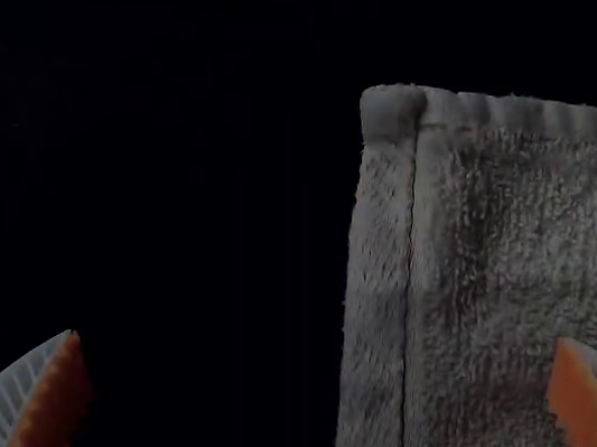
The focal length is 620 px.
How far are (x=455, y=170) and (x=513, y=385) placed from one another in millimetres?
47

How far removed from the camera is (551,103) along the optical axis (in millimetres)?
130

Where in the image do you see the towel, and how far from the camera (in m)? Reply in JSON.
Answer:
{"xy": [520, 249], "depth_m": 0.121}

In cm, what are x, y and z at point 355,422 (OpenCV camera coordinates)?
(1.1, 3.9, 11.7)

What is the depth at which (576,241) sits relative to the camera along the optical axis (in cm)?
12.0

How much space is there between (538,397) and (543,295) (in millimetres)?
21

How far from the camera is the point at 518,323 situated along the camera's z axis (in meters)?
0.117

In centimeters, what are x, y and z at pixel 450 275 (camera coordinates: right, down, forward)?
(3.1, 1.0, 12.1)

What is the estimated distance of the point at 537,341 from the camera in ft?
0.379

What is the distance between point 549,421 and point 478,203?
4.8 centimetres

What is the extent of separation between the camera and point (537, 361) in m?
0.115

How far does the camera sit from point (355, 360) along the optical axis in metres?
0.120

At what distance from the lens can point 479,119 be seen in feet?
0.426

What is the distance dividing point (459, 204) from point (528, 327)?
0.029 m

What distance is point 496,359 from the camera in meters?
0.116
